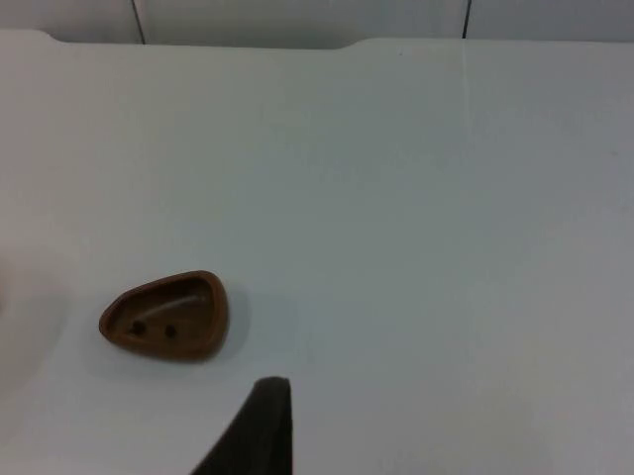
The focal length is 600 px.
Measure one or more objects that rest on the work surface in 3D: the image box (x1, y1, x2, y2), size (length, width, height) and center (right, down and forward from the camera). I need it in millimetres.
1. brown wooden bowl: [99, 271, 228, 360], [92, 65, 24], [-112, 61, 454] mm

